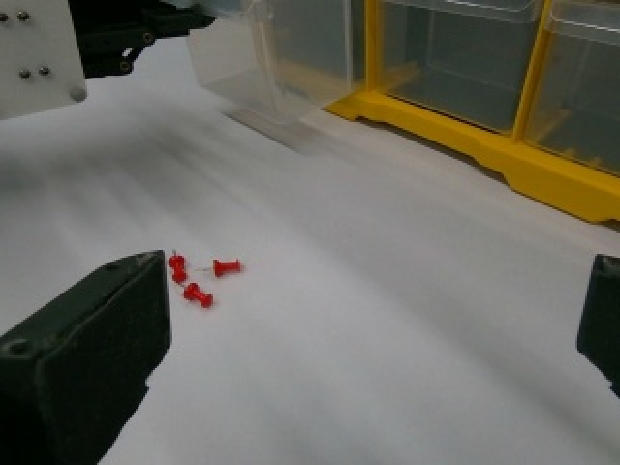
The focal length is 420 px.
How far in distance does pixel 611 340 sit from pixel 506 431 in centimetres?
8.5

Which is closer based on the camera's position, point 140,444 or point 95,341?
point 95,341

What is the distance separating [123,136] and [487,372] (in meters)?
0.327

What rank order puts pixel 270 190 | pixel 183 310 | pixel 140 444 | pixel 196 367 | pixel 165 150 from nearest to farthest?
pixel 140 444 → pixel 196 367 → pixel 183 310 → pixel 270 190 → pixel 165 150

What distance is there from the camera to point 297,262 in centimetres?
22.6

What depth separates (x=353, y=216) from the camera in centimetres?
24.9

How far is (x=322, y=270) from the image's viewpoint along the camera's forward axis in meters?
0.220

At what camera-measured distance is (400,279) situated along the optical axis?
209mm

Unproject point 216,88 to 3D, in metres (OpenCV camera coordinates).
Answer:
(-0.072, -0.112, 0.329)

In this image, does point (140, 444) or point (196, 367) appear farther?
point (196, 367)

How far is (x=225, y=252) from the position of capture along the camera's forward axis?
0.238m

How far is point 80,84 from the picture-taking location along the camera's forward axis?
194 mm

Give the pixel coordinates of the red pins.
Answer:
(200, 299)

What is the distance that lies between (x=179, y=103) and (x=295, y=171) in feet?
0.562

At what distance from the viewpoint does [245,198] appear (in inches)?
10.77

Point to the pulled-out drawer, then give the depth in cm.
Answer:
(274, 53), 26.2 cm

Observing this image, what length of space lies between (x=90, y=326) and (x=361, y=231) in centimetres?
18.5

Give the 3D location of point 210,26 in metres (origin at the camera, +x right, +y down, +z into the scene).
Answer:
(-0.066, -0.138, 0.284)

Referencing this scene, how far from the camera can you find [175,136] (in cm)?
34.9
